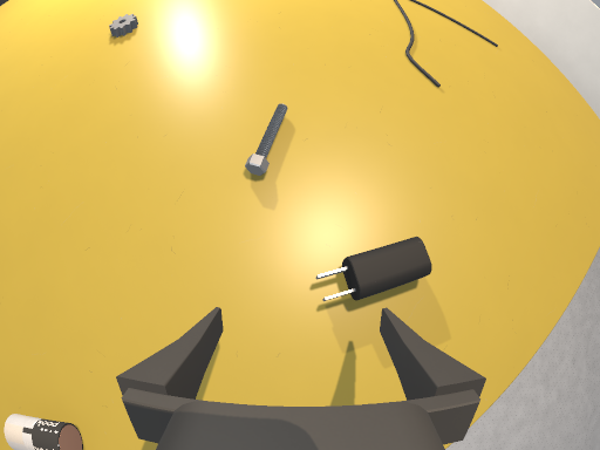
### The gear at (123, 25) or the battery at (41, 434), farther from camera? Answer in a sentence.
Looking at the gear at (123, 25) and the battery at (41, 434), the one further back is the gear.

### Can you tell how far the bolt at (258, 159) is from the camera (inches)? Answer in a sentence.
The bolt at (258, 159) has a depth from the camera of 7.2in.

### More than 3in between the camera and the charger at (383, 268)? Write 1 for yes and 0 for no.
1

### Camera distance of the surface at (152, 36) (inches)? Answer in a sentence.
The camera sees the surface at (152, 36) at a depth of 9.6in.

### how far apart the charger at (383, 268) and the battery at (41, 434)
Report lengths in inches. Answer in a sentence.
The charger at (383, 268) and the battery at (41, 434) sit about 8.7in from each other.

